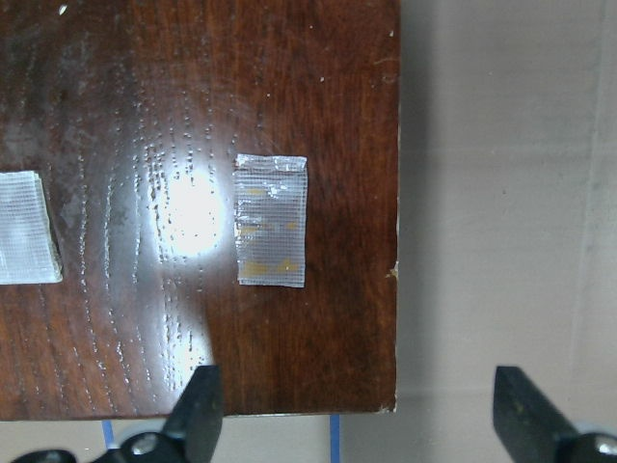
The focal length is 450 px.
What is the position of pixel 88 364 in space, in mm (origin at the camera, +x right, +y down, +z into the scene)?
(-110, 64, 216)

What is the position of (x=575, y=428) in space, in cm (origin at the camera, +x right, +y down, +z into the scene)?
(5.8, 4.5, 10.1)

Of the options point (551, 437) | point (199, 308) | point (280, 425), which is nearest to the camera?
point (551, 437)

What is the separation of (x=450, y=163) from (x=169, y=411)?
28.9cm

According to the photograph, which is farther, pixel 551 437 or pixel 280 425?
pixel 280 425

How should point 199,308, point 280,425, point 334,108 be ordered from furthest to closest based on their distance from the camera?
point 280,425 > point 199,308 > point 334,108

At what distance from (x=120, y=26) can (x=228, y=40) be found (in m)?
0.04

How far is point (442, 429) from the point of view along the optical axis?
45.2cm

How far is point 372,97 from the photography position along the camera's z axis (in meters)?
0.19

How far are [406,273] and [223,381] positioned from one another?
0.23m

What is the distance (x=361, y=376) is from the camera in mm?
216

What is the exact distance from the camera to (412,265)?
40.7 cm

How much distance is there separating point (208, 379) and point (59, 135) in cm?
13.1

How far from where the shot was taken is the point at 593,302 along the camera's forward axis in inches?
16.43

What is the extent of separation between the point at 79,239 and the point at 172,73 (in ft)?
0.28

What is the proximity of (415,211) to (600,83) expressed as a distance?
18.2 centimetres

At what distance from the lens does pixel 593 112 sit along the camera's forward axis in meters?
0.38

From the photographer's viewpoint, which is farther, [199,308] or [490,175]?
[490,175]

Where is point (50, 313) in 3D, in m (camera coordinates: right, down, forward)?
(-0.124, 0.039, 0.210)

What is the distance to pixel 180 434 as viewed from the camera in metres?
0.10

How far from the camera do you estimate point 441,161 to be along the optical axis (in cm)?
38.5

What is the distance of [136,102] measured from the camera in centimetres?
18.9
